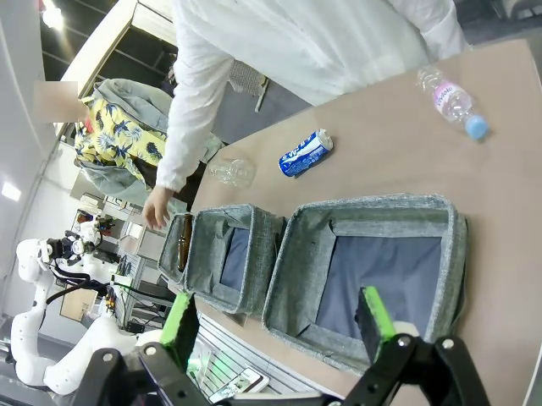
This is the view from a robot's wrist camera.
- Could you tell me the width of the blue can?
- Approximately 49 mm
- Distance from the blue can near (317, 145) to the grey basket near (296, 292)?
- Approximately 296 mm
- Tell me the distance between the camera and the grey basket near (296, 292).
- Approximately 520 mm
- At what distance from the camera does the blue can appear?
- Approximately 613 mm
